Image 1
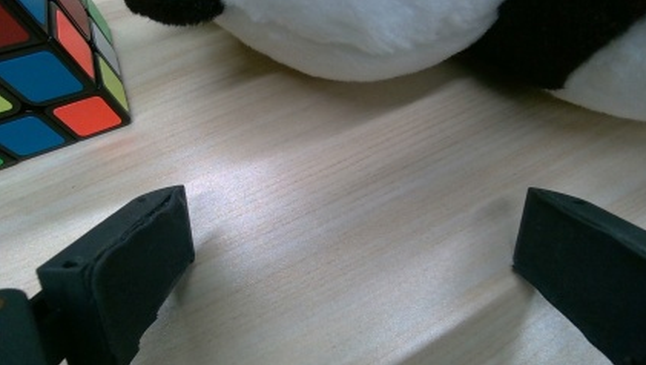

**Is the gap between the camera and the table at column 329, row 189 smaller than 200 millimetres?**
Yes.

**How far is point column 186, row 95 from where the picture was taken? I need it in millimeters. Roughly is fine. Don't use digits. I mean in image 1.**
One hundred twenty-four millimetres.

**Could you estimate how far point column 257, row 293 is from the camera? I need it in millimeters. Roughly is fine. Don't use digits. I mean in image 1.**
Ninety-four millimetres.

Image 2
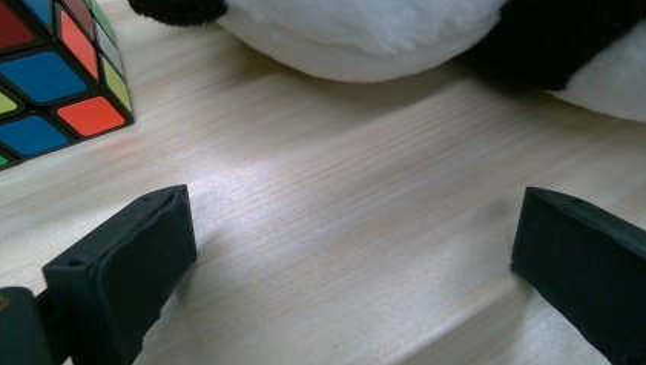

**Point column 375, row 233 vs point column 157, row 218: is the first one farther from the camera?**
Yes.

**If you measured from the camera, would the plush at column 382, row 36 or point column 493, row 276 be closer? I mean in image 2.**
The plush at column 382, row 36.

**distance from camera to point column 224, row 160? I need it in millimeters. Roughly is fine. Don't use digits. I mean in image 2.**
One hundred thirteen millimetres.

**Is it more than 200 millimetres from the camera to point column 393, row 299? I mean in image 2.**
No.

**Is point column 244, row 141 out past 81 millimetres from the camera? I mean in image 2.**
Yes.

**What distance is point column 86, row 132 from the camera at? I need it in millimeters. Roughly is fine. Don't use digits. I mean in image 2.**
One hundred twelve millimetres.

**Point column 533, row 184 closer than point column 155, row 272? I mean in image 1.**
No.

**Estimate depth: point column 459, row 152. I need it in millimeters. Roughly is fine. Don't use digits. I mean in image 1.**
One hundred fourteen millimetres.

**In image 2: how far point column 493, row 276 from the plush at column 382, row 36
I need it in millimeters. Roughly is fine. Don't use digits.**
Seventy-four millimetres.

